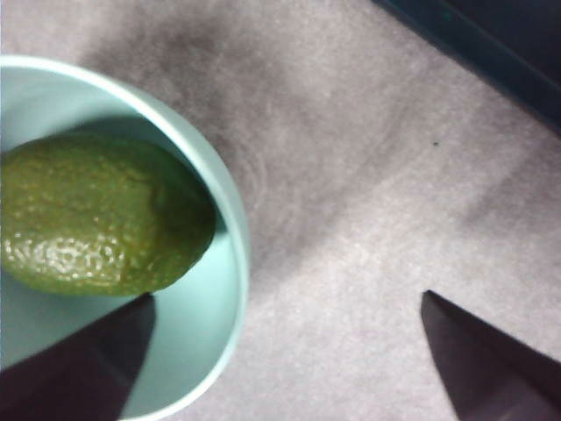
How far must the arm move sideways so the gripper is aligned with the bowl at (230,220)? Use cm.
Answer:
left: 1.6 centimeters
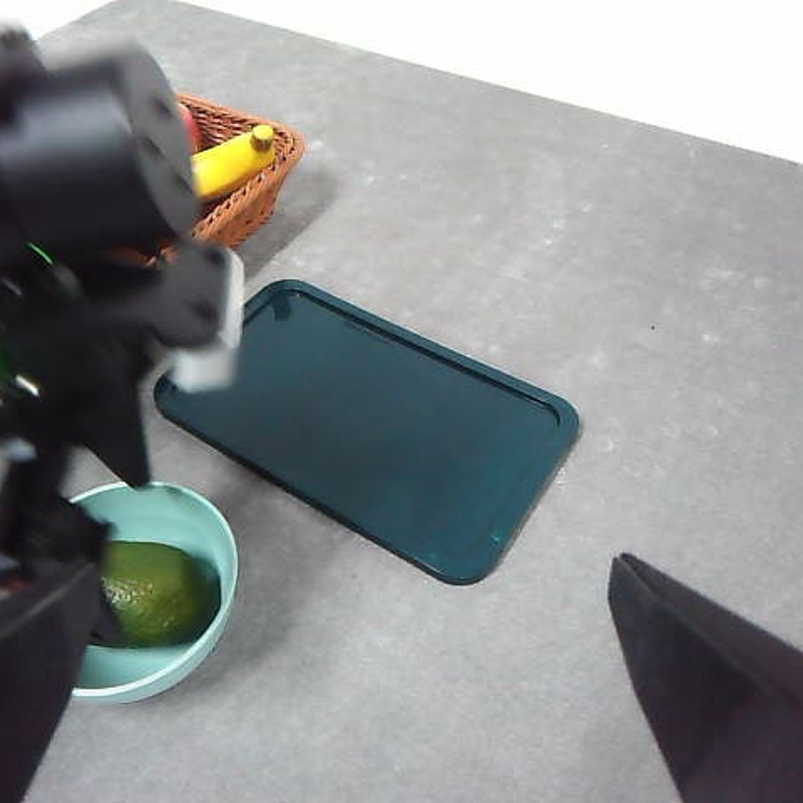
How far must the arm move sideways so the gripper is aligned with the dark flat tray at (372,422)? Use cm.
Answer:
right: 1.3 centimeters
